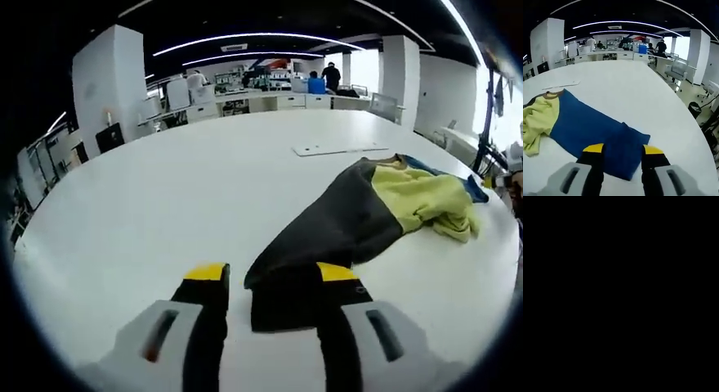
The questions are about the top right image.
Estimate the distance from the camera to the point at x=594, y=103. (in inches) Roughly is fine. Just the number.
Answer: 10
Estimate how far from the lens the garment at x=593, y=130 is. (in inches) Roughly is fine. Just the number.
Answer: 7
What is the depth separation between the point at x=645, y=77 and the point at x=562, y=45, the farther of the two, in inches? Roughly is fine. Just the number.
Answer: 65
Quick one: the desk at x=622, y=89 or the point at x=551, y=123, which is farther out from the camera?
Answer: desk at x=622, y=89
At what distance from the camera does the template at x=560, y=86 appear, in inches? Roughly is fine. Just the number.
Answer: 15
